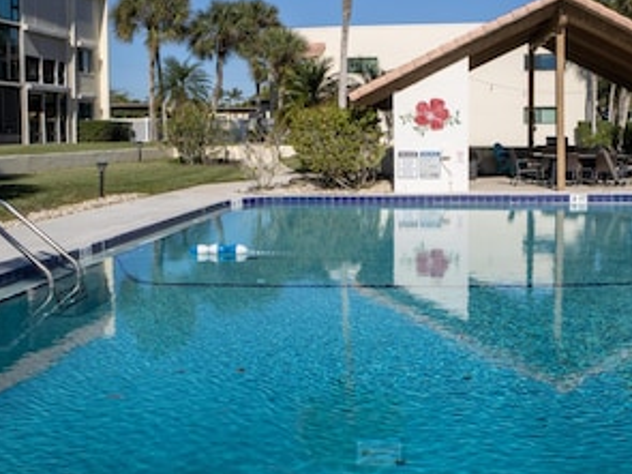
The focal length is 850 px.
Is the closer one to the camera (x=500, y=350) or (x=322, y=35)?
(x=500, y=350)

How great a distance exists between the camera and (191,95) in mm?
38941

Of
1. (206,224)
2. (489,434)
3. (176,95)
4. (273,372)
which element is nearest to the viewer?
(489,434)

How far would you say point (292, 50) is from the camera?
39.9m

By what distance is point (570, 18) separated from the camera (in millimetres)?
17585

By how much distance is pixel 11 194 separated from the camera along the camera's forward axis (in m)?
18.0

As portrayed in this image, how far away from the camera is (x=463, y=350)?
267 inches

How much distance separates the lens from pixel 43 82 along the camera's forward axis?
3841 cm

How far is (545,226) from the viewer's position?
14.2 metres

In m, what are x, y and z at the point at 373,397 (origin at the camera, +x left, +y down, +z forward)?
(-0.39, 1.07, 5.75)

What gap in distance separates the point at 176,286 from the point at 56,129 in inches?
1272

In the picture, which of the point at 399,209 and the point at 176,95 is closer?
the point at 399,209

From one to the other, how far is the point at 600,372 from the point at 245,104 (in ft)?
171

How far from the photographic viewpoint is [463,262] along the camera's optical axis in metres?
10.8

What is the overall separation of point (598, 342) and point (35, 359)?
14.7 ft

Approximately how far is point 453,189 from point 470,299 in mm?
10057

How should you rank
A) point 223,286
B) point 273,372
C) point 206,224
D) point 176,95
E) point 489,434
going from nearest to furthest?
point 489,434 → point 273,372 → point 223,286 → point 206,224 → point 176,95

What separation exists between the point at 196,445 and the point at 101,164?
42.4 ft

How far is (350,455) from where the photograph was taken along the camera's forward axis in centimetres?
480

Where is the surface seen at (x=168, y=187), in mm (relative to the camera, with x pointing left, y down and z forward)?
(3425, -1184, 20617)

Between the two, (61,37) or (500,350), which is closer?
(500,350)

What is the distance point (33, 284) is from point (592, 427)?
6.39 m

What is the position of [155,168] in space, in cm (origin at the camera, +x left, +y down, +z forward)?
(500, -220, 2768)
